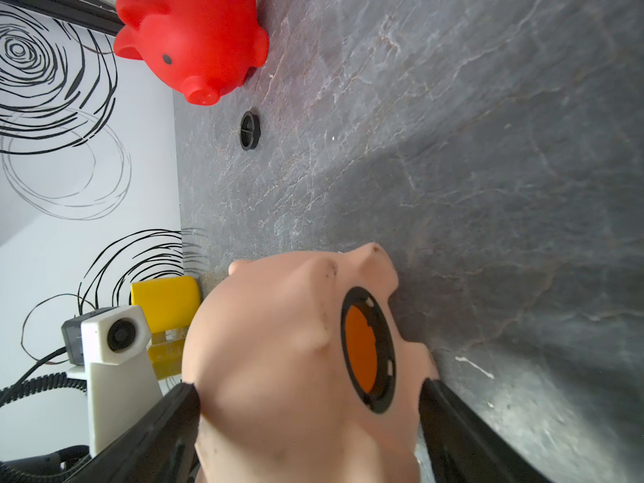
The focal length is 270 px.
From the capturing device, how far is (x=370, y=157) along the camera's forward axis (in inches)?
6.20

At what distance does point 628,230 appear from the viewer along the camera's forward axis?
3.33 inches

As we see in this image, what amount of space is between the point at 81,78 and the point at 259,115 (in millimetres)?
520

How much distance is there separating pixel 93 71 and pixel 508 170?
2.423 ft

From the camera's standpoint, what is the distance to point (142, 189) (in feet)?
1.88

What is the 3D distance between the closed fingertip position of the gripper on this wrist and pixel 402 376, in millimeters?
35

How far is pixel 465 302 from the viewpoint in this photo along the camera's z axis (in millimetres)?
122

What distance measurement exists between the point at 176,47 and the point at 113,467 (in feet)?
0.78

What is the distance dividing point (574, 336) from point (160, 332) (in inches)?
20.02

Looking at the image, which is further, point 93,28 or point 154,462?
point 93,28

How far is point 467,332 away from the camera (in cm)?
12.2

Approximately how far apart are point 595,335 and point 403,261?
7.3 cm

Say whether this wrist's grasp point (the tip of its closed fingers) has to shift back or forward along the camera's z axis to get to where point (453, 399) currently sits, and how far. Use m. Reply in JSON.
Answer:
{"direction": "back", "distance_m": 0.017}

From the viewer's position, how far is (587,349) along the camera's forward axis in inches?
3.66

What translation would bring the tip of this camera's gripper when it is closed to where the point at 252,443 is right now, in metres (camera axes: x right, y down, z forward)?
(-0.021, 0.005, -0.015)

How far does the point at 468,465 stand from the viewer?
0.234 feet

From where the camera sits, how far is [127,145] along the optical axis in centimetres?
55.6

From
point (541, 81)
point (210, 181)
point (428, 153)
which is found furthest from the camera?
point (210, 181)

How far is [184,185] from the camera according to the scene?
519mm

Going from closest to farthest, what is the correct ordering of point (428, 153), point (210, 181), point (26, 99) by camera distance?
point (428, 153) < point (210, 181) < point (26, 99)

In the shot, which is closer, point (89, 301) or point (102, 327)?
point (102, 327)

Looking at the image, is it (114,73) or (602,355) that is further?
(114,73)

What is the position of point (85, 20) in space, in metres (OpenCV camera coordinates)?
(-0.463, -0.403, 0.504)

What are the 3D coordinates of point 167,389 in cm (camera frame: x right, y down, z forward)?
(-33.1, 29.6, 56.4)

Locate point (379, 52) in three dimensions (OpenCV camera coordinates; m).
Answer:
(0.031, -0.096, 0.149)

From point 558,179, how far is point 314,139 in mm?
142

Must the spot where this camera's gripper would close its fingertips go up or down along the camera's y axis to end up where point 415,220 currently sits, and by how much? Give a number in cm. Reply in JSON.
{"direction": "up", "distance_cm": 6.1}
